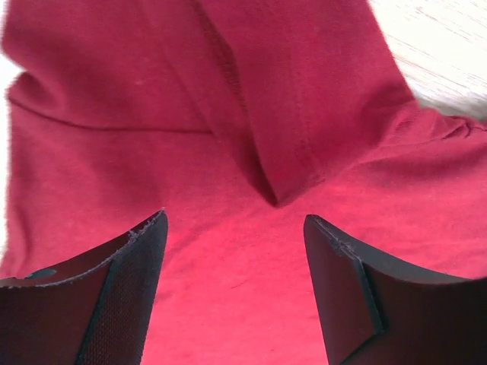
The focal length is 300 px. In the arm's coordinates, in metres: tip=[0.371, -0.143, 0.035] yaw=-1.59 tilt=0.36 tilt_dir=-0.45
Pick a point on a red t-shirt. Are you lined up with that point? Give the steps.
Red t-shirt: pixel (242, 117)
Spot straight below the gripper: (231, 196)
Offset right in the picture: about 0.006 m
Offset up in the picture: about 0.047 m
Picture right, in the arm's axes = (cos(yaw), sin(yaw)) = (cos(-1.59), sin(-1.59)) = (-0.019, -1.000)
Picture up, in the arm's axes = (-sin(yaw), cos(yaw)) = (1.000, -0.019)
Move = offset right * picture right + offset up * picture up = 0.006 * (-0.019, -1.000) + 0.047 * (1.000, -0.019) = (0.047, -0.007) m
Goal = tip + move = (0.371, -0.143) + (0.047, -0.007) = (0.418, -0.150) m
Distance to move = sqrt(0.047^2 + (-0.007)^2) = 0.048 m
Lined up (within 0.02 m)? 0.048 >= 0.02, so no
